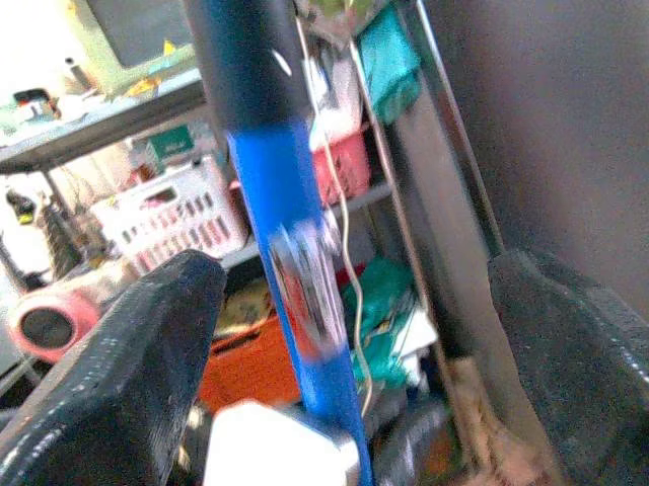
**Question:** Work out how far the spot at pixel (411, 44) is from the camera's viewpoint. A rough figure will do. Don't use digits.
**Answer:** six hundred fifty-seven millimetres

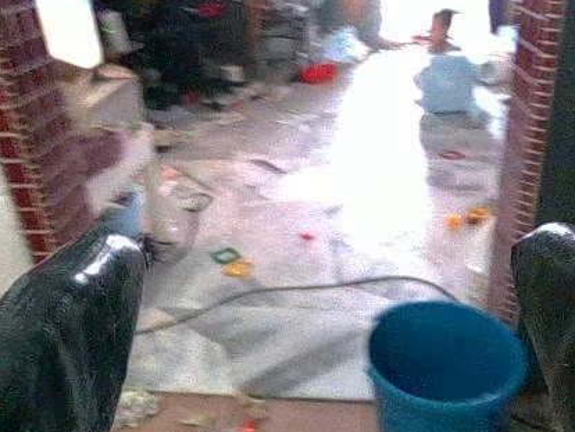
**Question:** Work out how far the spot at pixel (568, 92) is from the camera's viewpoint. A rough figure will do. Don't use digits.
**Answer:** eight hundred fifty-four millimetres

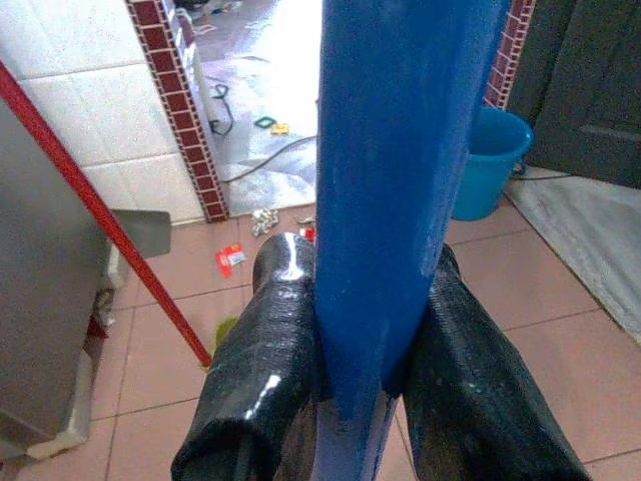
**Question:** Work out how far the spot at pixel (292, 209) is from the camera's viewpoint. A rough figure will do. Don't use digits.
**Answer:** one thousand two hundred sixty-seven millimetres

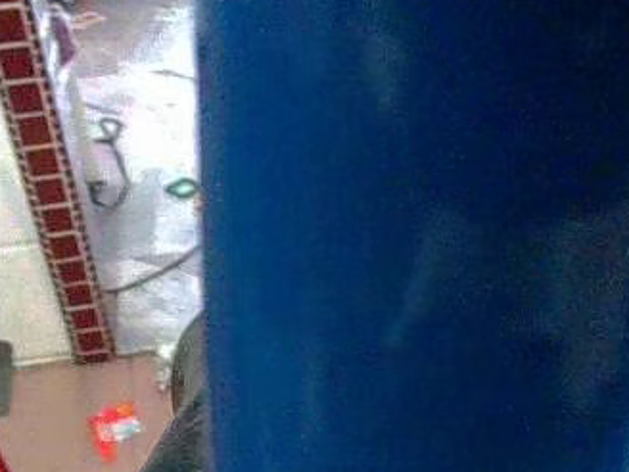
**Question:** Work out how far the spot at pixel (54, 41) is from the camera's viewpoint. A rough figure will do. Don't use digits.
**Answer:** one thousand one hundred eighty-three millimetres

